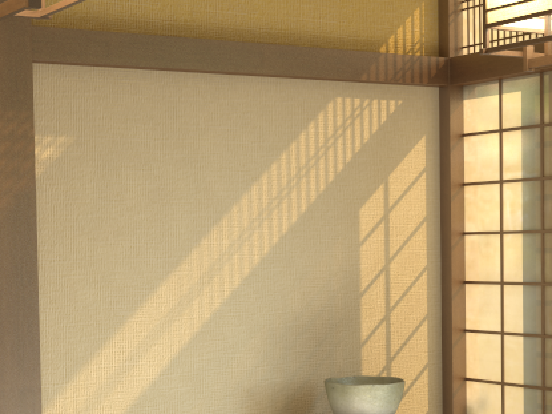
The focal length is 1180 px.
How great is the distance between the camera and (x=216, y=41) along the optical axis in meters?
5.36

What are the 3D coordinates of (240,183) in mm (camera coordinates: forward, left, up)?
(5500, 168, 110)

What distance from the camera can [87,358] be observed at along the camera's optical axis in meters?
5.00

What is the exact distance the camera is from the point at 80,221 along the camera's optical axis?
500cm

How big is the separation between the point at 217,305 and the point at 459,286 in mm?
1434

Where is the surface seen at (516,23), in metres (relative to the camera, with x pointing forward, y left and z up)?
(2.45, -0.47, 0.36)

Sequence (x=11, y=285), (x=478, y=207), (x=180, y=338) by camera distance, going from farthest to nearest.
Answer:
1. (x=478, y=207)
2. (x=180, y=338)
3. (x=11, y=285)

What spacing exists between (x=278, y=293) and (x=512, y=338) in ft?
4.00

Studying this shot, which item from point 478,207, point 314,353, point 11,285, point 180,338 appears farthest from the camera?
point 478,207

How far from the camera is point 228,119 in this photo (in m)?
5.47

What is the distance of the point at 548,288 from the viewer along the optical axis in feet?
19.0

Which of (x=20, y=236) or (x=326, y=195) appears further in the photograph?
(x=326, y=195)

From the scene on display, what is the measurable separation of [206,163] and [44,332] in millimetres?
1103

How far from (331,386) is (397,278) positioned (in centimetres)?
96

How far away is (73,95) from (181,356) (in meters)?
1.26

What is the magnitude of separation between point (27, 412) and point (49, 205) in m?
0.87

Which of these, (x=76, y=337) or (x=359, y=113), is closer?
(x=76, y=337)

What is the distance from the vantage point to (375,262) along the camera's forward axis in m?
5.97

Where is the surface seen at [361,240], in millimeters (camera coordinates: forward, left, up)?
(5917, -415, -167)

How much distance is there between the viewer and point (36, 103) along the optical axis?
4907 millimetres

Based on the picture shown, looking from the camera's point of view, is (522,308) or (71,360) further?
(522,308)

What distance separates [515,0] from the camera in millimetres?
2343

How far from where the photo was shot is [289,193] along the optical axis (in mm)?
5667
